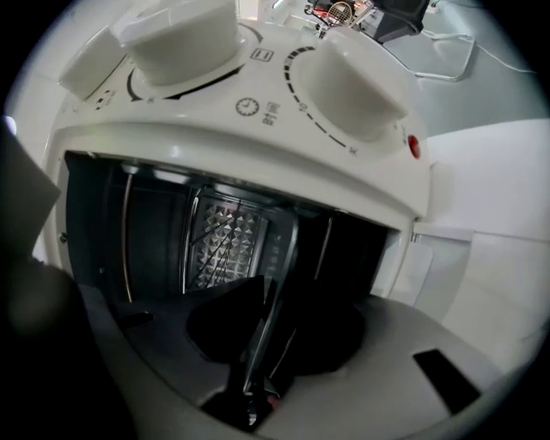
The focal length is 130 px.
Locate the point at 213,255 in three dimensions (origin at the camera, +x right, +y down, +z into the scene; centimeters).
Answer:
(-14.3, 9.1, 26.7)

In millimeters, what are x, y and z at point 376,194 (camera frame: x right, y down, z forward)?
(40, -8, 44)

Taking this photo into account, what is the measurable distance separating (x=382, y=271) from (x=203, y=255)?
12.16 inches

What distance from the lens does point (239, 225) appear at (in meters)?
0.281

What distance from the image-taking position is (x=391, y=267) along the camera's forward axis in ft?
0.200

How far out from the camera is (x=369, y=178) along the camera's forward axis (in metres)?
0.040

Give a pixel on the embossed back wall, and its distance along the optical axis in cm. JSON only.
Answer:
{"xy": [225, 241], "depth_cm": 27.3}

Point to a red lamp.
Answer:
(414,147)

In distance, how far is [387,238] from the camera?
6.6 cm

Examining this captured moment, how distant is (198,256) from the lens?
258 mm

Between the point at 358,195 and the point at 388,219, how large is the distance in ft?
0.084

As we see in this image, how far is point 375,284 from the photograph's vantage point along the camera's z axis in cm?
6.7

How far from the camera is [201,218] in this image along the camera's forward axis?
0.257 metres

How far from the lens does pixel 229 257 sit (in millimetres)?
278

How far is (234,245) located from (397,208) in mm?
287
